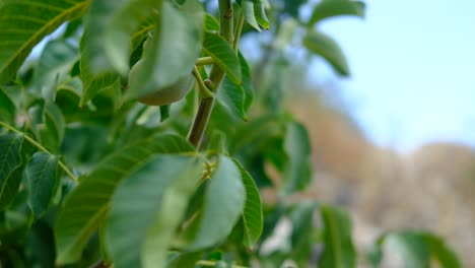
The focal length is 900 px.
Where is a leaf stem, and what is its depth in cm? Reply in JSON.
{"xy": [238, 30], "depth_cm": 65.4}
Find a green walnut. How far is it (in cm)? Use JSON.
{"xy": [163, 91], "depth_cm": 59.3}
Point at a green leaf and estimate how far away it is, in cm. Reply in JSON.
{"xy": [102, 192], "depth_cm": 54.2}
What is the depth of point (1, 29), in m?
0.576
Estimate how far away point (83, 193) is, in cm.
53.8
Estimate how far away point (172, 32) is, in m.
0.505
